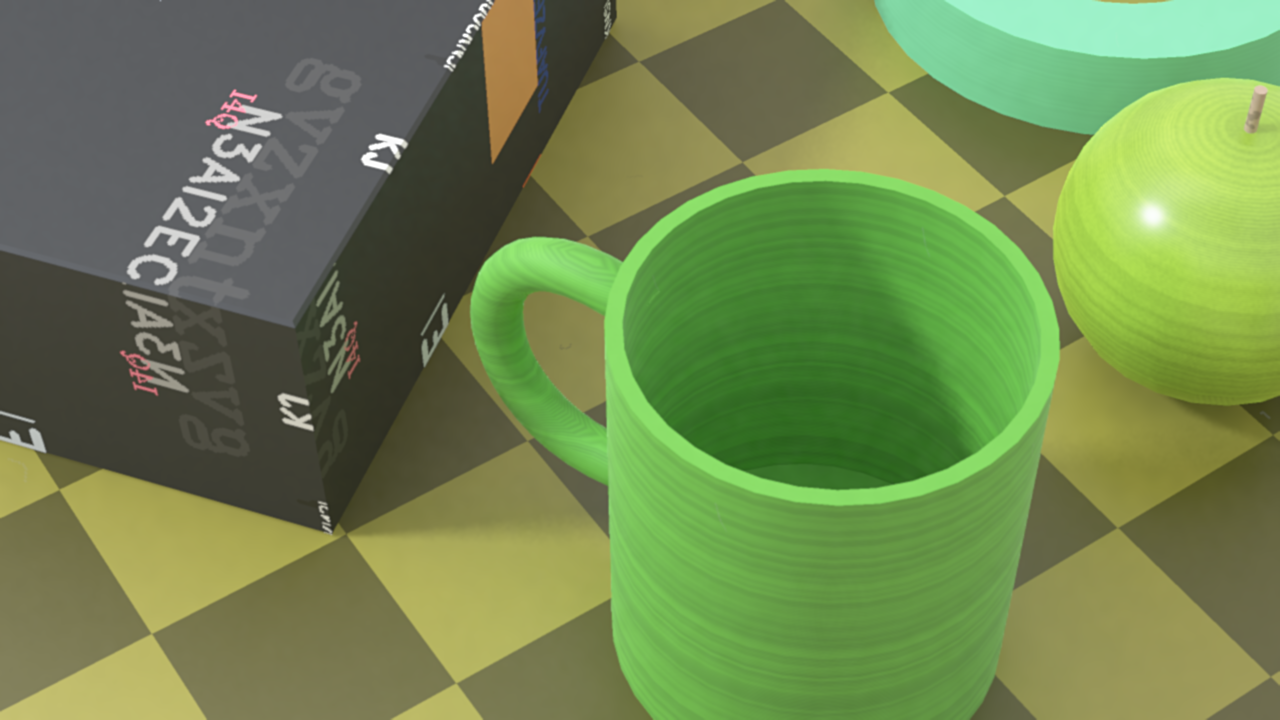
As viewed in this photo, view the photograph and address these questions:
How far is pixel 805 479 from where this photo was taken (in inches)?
17.88

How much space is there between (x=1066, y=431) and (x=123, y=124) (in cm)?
20.1

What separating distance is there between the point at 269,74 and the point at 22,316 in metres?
0.068

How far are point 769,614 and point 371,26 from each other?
15.8cm

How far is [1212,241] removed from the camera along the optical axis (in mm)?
429

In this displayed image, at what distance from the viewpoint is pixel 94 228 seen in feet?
1.377

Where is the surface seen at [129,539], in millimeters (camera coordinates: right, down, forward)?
(-102, 36, 450)

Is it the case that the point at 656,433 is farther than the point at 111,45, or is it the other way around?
the point at 111,45

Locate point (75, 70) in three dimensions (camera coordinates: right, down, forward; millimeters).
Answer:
(-113, -58, 449)

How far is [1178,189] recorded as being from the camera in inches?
17.03

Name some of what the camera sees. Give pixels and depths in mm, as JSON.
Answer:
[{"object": "mug", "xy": [807, 391], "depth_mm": 440}]

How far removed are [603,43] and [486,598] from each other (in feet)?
0.549

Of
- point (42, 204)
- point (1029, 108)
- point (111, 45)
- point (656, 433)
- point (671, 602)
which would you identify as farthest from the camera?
point (1029, 108)

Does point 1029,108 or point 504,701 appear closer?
point 504,701

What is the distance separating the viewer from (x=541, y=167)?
521 millimetres

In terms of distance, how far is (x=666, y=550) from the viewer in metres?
0.378

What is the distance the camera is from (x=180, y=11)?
461 mm

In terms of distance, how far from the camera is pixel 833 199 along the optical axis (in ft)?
1.314
